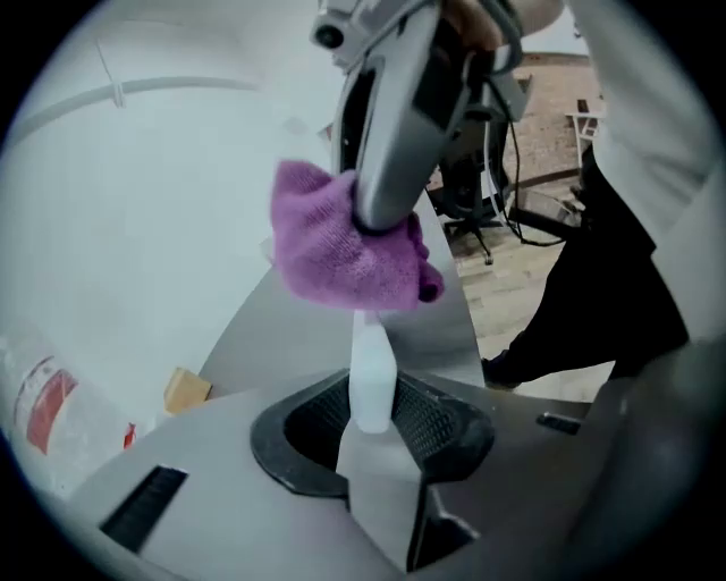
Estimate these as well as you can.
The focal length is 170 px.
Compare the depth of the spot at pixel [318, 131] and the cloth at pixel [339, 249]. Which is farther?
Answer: spot at pixel [318, 131]
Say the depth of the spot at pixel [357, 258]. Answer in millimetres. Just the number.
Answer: 73
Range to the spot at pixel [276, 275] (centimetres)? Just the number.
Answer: 64.4
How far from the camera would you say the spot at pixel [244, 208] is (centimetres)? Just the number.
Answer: 73.3
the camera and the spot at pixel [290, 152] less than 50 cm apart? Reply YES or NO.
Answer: NO
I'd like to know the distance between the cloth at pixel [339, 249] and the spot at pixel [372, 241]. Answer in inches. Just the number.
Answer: 0.6
